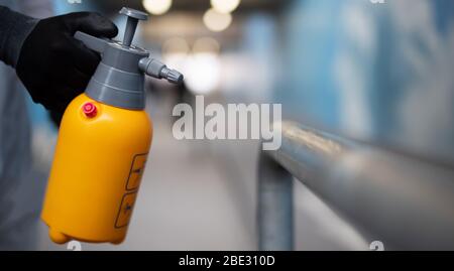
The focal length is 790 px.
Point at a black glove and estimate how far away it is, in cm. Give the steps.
Pixel: (61, 57)
Endpoints: (33, 100), (90, 12)
Span in the image = √((90 - 33)² + (100 - 12)²) = 105 px
Physical span ≈ 13.3 cm
Depth = focal length × physical span / span in the image = 790 × 13.3 / 105 = 100.1 cm
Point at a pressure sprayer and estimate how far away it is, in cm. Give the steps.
Pixel: (104, 143)
Endpoints: (80, 240), (138, 12)
Span in the image = √((138 - 80)² + (240 - 12)²) = 235 px
Physical span ≈ 28.4 cm
Depth = focal length × physical span / span in the image = 790 × 28.4 / 235 = 95.5 cm
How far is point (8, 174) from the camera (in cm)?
130.3
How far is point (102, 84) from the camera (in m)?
0.929
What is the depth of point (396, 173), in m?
0.629
